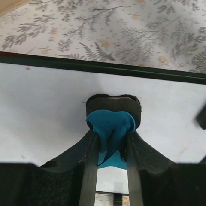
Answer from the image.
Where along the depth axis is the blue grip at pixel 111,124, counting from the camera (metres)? The range from the camera to the blue grip at pixel 111,124 is 0.12m.
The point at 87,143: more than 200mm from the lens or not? no
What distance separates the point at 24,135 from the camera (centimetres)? Looking through the camera, the point at 24,135 is about 16cm away.
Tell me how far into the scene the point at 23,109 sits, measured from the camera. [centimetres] In camera coordinates, the point at 23,109 has a depth of 14cm.
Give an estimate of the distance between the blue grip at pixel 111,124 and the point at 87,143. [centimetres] distance from the blue grip at pixel 111,124 to the point at 87,143 is roughly 2cm
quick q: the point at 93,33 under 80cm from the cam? yes
